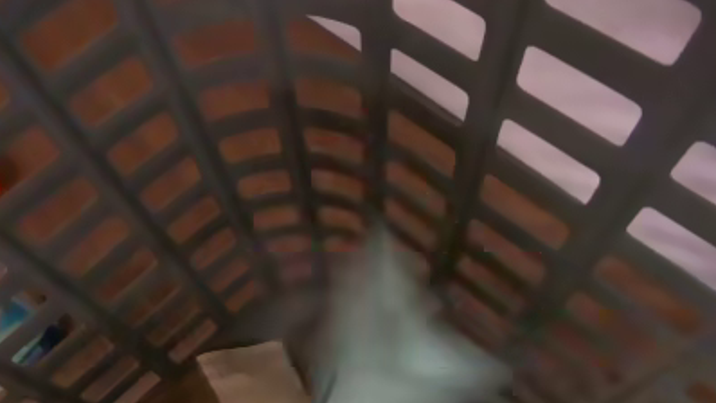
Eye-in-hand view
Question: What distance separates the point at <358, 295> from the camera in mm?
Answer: 275 millimeters.

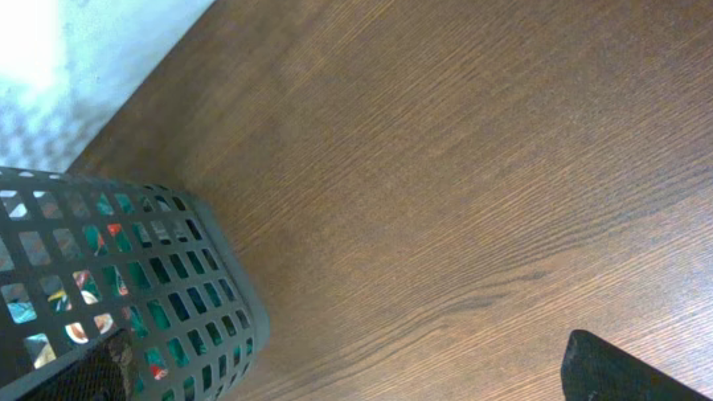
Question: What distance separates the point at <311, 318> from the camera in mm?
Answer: 452 millimeters.

